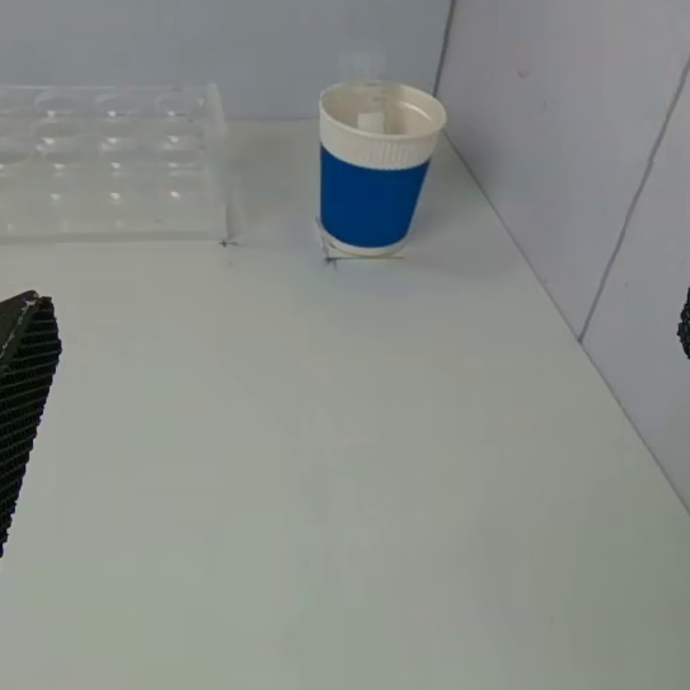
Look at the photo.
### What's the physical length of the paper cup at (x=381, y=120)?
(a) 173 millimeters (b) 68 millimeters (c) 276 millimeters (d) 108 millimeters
d

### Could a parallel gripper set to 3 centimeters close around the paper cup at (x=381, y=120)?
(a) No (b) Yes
a

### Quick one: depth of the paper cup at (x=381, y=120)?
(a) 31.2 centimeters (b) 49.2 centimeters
b

